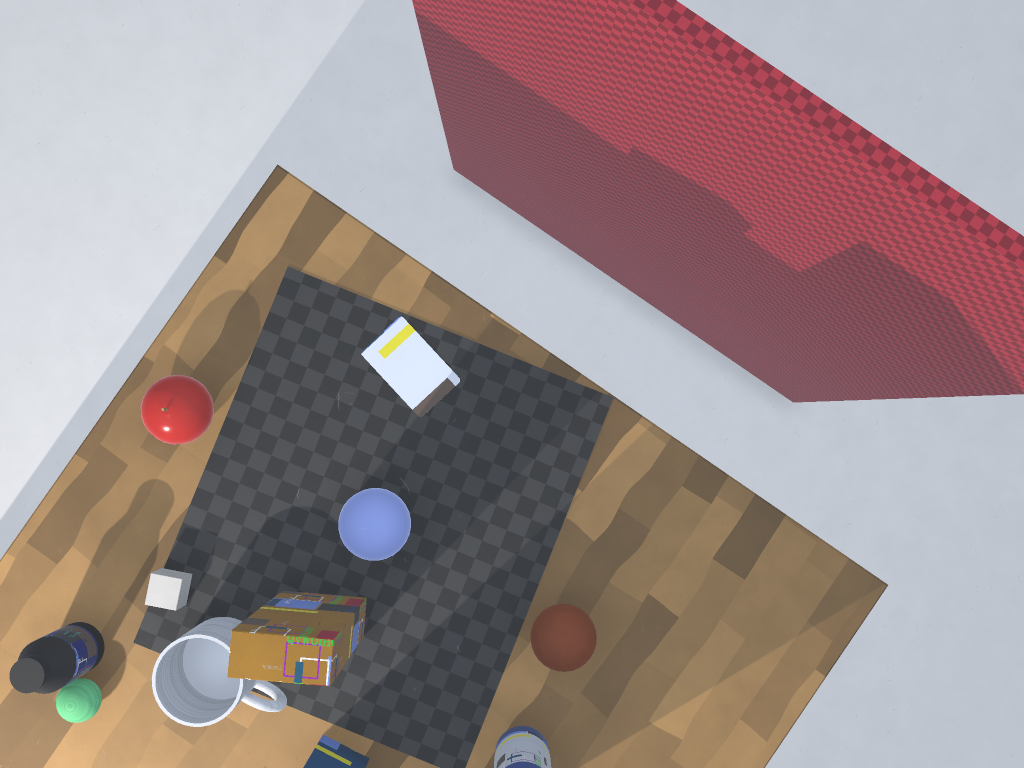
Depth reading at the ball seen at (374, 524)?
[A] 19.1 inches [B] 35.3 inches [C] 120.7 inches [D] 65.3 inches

B

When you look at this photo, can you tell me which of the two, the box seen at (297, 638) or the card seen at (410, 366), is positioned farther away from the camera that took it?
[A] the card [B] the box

A

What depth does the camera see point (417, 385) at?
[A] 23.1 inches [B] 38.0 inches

B

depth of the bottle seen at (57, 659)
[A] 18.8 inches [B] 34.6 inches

B

